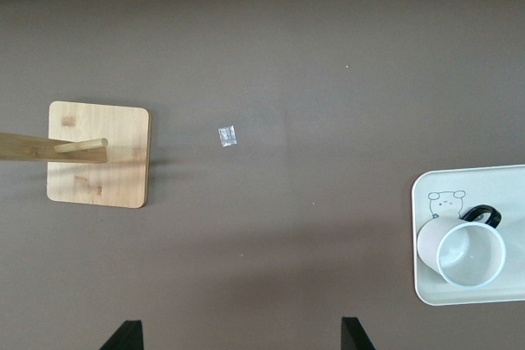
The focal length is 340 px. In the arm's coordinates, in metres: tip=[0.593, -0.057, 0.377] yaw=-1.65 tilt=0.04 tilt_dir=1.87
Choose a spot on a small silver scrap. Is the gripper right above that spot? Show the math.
Small silver scrap: at (226, 132)
Going straight down, the gripper lands at: (267, 213)
Offset right in the image ≈ -0.064 m
Offset up in the image ≈ 0.130 m
Image right, in the arm's axes = (cos(yaw), sin(yaw)) = (cos(-1.65), sin(-1.65)) = (-0.079, -0.997)
Image up, in the arm's axes = (-sin(yaw), cos(yaw)) = (0.997, -0.079)
Move = offset right × image right + offset up × image up = -0.064 × (-0.079, -0.997) + 0.130 × (0.997, -0.079) = (0.135, 0.054) m
New position = tip + move = (0.593, -0.057) + (0.135, 0.054) = (0.728, -0.003) m
Length of the move = √(0.135² + 0.054²) = 0.145 m
Lined up (within 0.02 m)? 0.145 ≥ 0.02, so no
